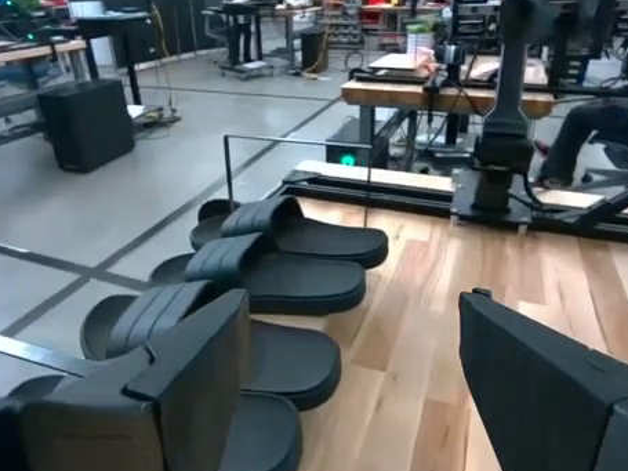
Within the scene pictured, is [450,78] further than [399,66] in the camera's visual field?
No

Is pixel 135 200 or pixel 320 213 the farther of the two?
pixel 135 200

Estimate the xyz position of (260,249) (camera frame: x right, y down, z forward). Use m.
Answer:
(-0.064, 0.017, 0.541)

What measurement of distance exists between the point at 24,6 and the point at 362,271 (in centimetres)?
401.6

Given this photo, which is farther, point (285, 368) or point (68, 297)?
point (68, 297)

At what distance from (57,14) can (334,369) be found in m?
4.135

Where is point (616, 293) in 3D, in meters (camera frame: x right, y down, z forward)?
(0.399, 0.077, 0.579)

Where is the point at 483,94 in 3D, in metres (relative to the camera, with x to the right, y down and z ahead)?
(0.636, -0.527, 1.656)

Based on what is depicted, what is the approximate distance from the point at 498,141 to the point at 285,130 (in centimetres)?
367.1

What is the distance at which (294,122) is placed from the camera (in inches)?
174.56

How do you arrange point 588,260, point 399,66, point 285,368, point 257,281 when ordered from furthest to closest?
point 399,66 > point 588,260 > point 257,281 > point 285,368

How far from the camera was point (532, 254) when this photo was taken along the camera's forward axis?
665 millimetres

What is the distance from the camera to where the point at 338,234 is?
0.579m

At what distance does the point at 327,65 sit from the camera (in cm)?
562.4

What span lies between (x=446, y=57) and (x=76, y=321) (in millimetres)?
1828

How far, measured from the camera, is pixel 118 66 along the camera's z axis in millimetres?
4417

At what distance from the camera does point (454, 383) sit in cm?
46.2

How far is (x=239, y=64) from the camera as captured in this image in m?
5.500

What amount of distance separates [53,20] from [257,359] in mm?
4016

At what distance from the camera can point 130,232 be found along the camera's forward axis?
2.603 metres

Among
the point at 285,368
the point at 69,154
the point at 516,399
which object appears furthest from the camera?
the point at 69,154

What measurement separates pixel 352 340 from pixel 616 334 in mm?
309

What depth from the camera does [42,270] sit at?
229.5 cm
